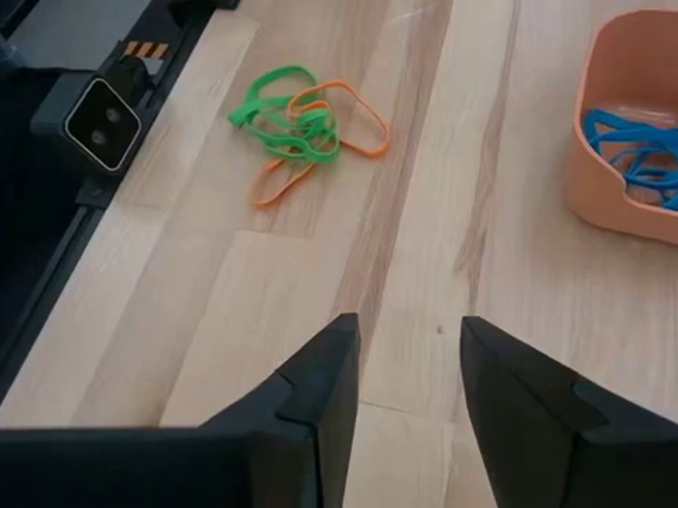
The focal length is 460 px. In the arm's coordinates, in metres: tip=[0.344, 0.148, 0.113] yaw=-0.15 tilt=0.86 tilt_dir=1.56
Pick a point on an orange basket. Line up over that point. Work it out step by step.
Orange basket: at (670, 55)
Spot straight below the gripper: (433, 415)
Gap right in the image ≈ 0.134 m
Gap up in the image ≈ 0.166 m
Image right, in the arm's axes = (cos(yaw), sin(yaw)) = (cos(-0.15), sin(-0.15)) = (0.989, -0.149)
Image up, in the arm's axes = (-sin(yaw), cos(yaw)) = (0.149, 0.989)
Move = gap right × image right + gap up × image up = 0.134 × (0.989, -0.149) + 0.166 × (0.149, 0.989) = (0.157, 0.144) m
New position = tip + move = (0.344, 0.148) + (0.157, 0.144) = (0.501, 0.292) m
Distance to move = √(0.157² + 0.144²) = 0.213 m
Lined up to begin with (within 0.02 m)? 0.213 ≥ 0.02, so no
